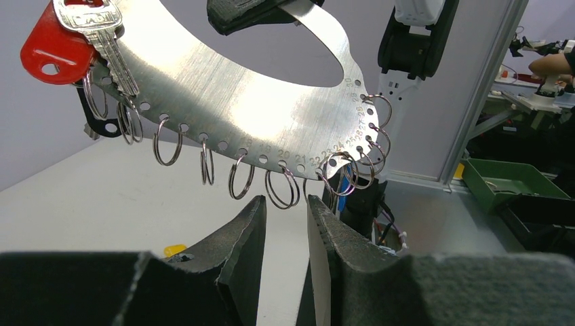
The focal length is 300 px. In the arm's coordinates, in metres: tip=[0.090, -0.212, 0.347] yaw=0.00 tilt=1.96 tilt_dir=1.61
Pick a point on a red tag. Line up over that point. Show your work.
Red tag: at (56, 47)
Going straight down, the gripper lands: below the picture
Offset right in the picture ~ -0.098 m
Offset up in the picture ~ 0.000 m
Picture right, in the arm's axes = (cos(yaw), sin(yaw)) = (cos(0.00), sin(0.00)) = (1.000, 0.000)
Picture up, in the arm's axes = (-sin(yaw), cos(yaw)) = (0.000, 1.000)
Move = offset right * picture right + offset up * picture up = -0.098 * (1.000, 0.000) + 0.000 * (0.000, 1.000) = (-0.098, 0.000) m
New position = tip + move = (0.090, -0.212) + (-0.098, 0.000) = (-0.008, -0.212) m
Distance to move = sqrt((-0.098)**2 + 0.000**2) = 0.098 m
Lined up already (within 0.02 m)? 0.098 >= 0.02, so no
